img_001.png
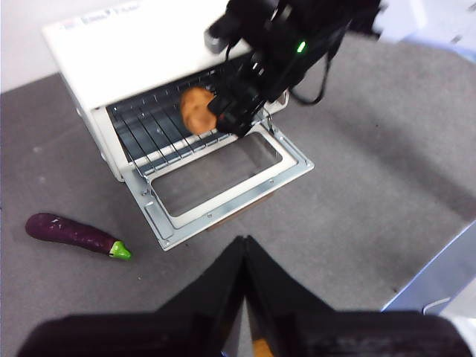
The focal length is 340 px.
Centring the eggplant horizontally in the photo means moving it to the right.
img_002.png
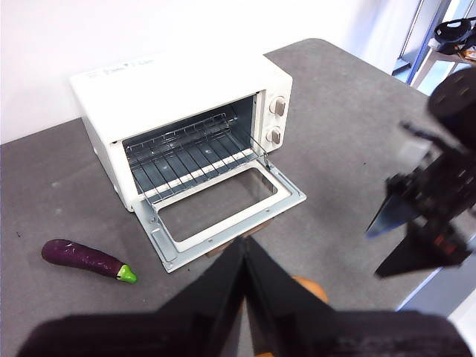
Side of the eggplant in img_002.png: left.
